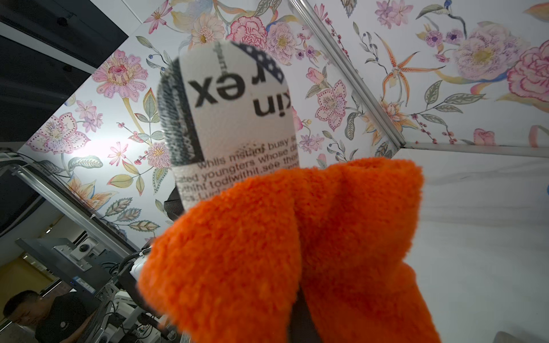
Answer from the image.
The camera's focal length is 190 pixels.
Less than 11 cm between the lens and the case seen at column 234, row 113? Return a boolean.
True
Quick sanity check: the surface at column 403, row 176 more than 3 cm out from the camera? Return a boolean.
True
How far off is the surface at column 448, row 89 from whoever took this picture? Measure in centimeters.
Roughly 51.6 cm.
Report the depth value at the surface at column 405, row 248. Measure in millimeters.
83 mm or so.
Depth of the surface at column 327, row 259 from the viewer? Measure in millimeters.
The depth is 80 mm.
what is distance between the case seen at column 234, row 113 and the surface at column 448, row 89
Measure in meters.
Looks like 0.687 m.
